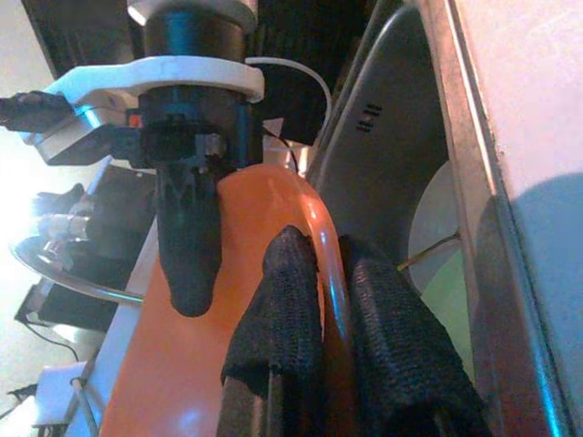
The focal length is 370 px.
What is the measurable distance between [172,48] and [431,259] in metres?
0.378

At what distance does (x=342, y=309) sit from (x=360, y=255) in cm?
1.4

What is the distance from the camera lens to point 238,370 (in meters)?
0.062

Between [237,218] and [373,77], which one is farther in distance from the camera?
[373,77]

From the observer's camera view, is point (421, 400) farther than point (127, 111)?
No

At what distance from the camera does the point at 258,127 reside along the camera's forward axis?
0.591 feet

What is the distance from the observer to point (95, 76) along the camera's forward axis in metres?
0.149

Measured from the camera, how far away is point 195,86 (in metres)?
0.150

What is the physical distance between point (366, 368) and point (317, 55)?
19.36 inches

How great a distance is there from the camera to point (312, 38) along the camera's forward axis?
0.470 metres

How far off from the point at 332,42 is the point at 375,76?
100 millimetres

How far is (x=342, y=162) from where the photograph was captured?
0.515 m

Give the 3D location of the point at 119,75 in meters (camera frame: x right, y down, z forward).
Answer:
(-0.070, -0.059, 0.146)

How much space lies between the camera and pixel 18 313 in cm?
72.6

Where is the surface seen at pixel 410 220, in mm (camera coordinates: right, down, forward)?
(166, -1, 521)

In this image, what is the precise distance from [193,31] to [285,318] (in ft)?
0.442

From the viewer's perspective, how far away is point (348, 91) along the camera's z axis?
0.461m

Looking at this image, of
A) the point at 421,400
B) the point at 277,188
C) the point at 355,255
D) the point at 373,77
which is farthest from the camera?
the point at 373,77

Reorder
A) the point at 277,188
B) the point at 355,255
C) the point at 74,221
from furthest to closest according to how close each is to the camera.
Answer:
the point at 74,221, the point at 277,188, the point at 355,255

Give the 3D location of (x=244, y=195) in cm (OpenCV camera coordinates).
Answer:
(-2.0, -1.0, 14.7)

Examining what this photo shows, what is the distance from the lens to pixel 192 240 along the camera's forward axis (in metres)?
0.163

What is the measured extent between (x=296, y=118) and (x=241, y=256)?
1.449 ft

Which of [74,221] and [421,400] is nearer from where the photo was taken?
[421,400]
